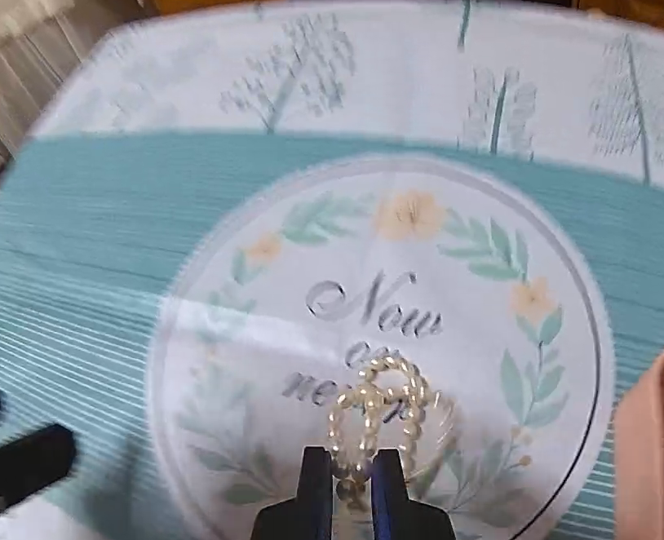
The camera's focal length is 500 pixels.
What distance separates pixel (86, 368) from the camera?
24.1 centimetres.

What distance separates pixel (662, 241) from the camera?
20.0 centimetres.

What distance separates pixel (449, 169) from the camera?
24.6 centimetres.

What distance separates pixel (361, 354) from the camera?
20.8 centimetres.

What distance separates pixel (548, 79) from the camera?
26.6 centimetres.

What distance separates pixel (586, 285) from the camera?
19.9 centimetres.

